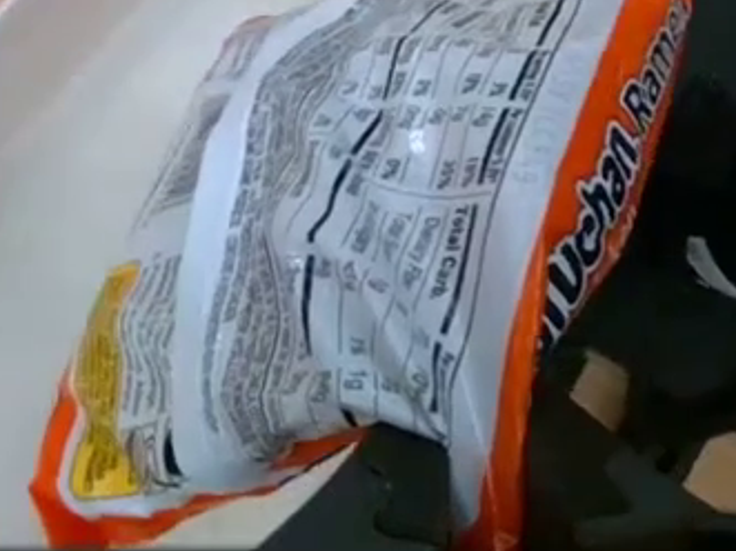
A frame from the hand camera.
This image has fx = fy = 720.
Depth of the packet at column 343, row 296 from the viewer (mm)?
90 mm
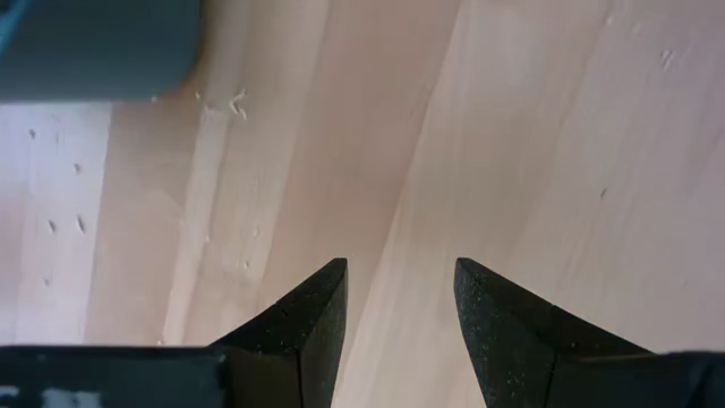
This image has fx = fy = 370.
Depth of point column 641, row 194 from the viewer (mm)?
130 mm
